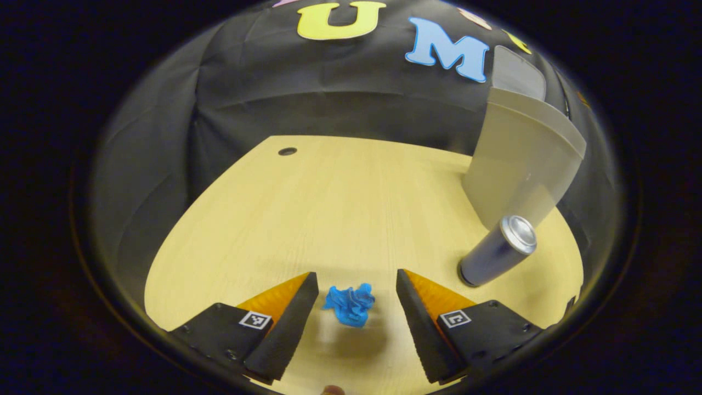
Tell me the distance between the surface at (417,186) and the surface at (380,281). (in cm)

Around 25.3 centimeters.

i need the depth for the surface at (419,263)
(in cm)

I'd estimate 22.6 centimeters.

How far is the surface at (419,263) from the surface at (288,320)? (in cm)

approx 20.2 centimeters

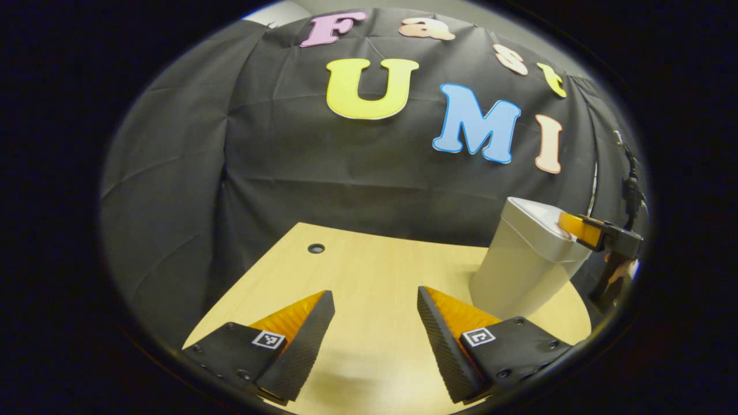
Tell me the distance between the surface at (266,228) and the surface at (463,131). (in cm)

Around 100.4 centimeters.

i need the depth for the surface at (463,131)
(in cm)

I'd estimate 57.1 centimeters.

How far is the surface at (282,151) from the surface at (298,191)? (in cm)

approx 20.4 centimeters

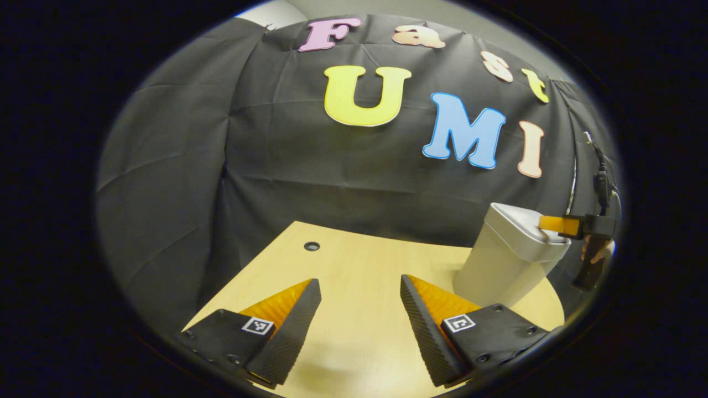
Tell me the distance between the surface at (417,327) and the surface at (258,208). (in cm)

Around 90.3 centimeters.

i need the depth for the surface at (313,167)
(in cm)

I'd estimate 70.5 centimeters.

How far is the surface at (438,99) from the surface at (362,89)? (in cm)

approx 31.4 centimeters

